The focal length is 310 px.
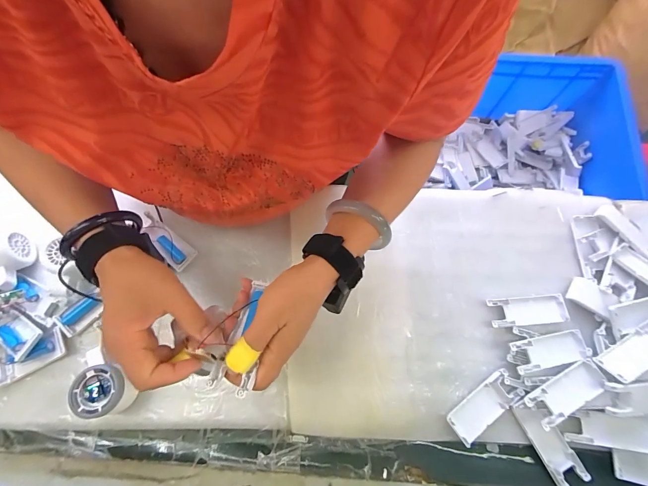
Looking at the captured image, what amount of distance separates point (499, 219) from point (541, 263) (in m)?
0.089

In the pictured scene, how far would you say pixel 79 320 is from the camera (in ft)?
1.412

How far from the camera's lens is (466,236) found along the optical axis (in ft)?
1.588

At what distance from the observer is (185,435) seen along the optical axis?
40.4 cm

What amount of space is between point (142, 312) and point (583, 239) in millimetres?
582

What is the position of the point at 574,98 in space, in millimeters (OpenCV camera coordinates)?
(616, -354, 766)

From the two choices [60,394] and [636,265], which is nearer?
[60,394]

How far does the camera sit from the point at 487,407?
41.0cm

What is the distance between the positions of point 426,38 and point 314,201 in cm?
33.5

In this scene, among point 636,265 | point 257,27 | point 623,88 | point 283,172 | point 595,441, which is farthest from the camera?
point 623,88

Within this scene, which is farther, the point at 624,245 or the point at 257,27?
the point at 624,245

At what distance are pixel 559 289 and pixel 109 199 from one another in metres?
0.592

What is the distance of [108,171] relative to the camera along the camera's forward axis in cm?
24.3

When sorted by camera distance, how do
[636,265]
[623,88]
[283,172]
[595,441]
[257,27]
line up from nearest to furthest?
1. [257,27]
2. [283,172]
3. [595,441]
4. [636,265]
5. [623,88]

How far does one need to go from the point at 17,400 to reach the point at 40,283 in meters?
0.154

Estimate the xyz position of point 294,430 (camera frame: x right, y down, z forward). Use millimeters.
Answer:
(-38, 241, 400)

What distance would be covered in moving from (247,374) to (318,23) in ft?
0.859

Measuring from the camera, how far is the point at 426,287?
1.496 ft

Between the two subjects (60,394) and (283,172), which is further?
(60,394)

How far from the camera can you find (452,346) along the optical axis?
1.424 ft

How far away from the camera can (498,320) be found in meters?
0.443

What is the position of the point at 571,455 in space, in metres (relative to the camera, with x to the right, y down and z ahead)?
(0.313, 0.269, 0.394)

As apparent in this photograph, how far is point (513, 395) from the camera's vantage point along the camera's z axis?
1.349 ft
